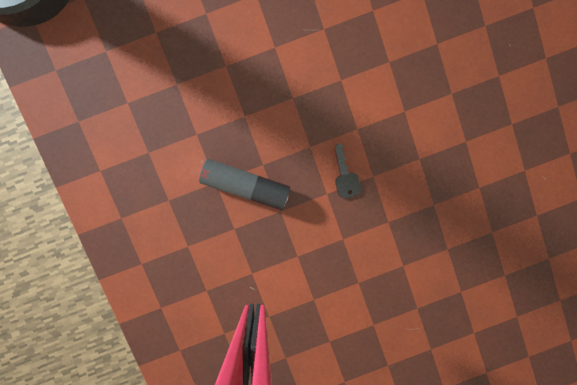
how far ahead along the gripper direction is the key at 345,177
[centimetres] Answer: Something like 9.7 centimetres.
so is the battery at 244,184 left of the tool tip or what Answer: Yes.
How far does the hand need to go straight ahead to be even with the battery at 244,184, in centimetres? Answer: The battery at 244,184 is 7.6 centimetres ahead.
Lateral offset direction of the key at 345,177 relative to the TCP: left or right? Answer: Should be right.
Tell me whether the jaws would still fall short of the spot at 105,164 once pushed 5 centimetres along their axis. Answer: Yes.
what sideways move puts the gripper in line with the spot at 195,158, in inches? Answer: That's 2.2 inches left.
